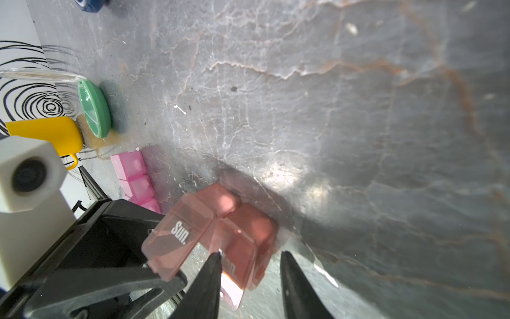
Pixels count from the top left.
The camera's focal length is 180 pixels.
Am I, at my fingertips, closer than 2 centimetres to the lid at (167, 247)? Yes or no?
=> No
